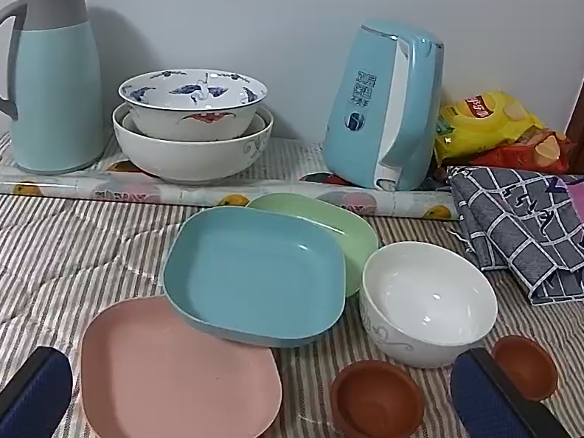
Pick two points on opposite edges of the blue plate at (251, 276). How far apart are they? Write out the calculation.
Physical size ≈ 14.3 cm
Opposite edges: (168, 259), (343, 294)
Size in pixels = √((343 − 168)² + (294 − 259)²) = 178 px
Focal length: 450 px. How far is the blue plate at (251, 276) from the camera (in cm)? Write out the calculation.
Distance from the camera = focal length × physical size ÷ size in pixels = 450 × 14.3 ÷ 178 = 36.2 cm
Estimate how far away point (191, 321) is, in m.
0.31
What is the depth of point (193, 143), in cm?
45.6
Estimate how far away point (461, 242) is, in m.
0.51
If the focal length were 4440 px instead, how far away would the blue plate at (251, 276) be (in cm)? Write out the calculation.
Distance from the camera = focal length × physical size ÷ size in pixels = 4440 × 14.3 ÷ 178 = 356.7 cm
